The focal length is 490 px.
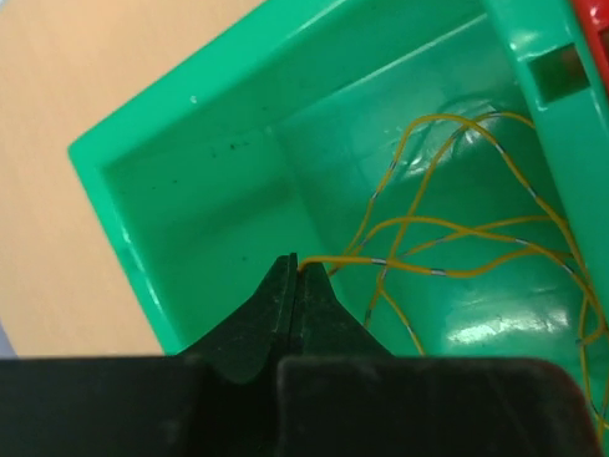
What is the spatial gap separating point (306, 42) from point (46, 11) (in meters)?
0.21

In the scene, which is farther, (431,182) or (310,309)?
(431,182)

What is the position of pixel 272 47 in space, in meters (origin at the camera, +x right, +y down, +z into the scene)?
(-0.006, -0.035, 0.094)

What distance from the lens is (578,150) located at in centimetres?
7.2

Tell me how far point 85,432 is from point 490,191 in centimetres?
14.6

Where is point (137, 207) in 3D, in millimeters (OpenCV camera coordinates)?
(-46, -6, 135)

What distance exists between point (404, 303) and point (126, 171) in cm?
11.0

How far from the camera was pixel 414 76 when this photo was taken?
0.16 meters

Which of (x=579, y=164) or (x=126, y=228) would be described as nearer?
(x=579, y=164)

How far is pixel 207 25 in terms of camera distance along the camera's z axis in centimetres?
19.5

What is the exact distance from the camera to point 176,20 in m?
0.20

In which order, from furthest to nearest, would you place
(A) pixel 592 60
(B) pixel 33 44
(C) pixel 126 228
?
(B) pixel 33 44, (C) pixel 126 228, (A) pixel 592 60

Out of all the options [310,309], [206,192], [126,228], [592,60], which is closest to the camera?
[592,60]

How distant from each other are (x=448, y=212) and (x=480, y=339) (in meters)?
0.05

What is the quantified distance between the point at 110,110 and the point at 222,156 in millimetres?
107

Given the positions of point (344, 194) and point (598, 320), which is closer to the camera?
point (598, 320)

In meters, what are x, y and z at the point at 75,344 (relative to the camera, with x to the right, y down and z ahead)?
(-0.150, 0.076, 0.324)

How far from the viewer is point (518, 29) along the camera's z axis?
7.1 cm

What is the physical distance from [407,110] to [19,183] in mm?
253

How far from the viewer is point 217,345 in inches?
3.25

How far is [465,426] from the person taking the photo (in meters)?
0.03

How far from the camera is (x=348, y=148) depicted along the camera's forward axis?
176mm

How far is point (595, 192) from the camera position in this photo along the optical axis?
7.3 centimetres
